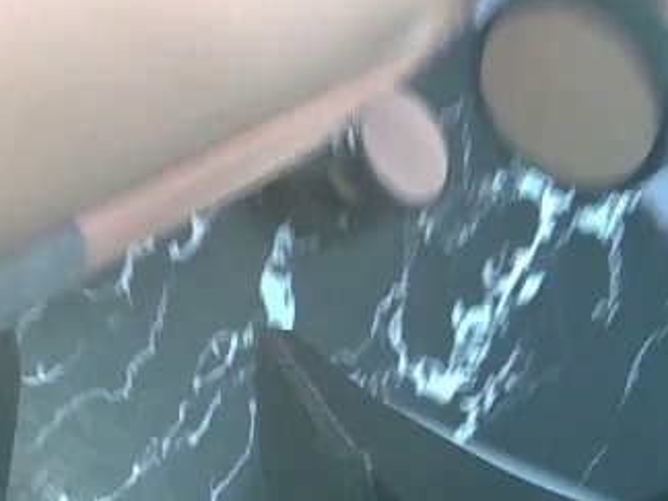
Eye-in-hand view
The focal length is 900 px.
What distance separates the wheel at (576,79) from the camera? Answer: Roughly 21.8 cm from the viewpoint.
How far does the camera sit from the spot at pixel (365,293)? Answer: It's about 39.7 cm away.
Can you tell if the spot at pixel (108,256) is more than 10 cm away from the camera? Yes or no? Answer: Yes.
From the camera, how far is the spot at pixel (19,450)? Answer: The camera is 31.7 cm from the spot at pixel (19,450).
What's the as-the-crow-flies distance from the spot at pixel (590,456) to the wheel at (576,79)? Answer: About 26.5 cm apart.
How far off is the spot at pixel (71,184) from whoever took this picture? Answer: It's about 16.0 cm away.
